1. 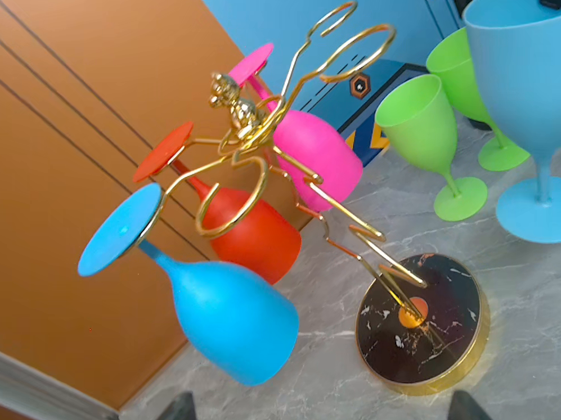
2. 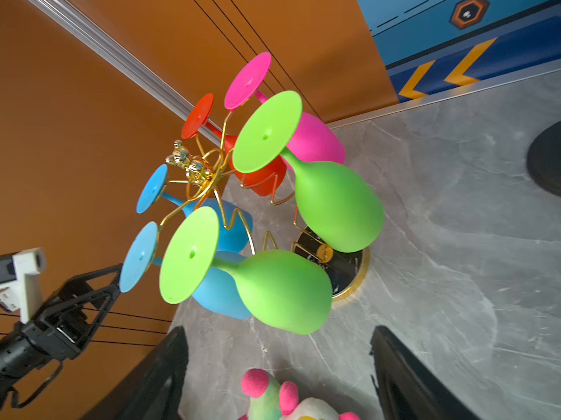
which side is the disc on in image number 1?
right

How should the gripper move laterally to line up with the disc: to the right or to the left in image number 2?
left

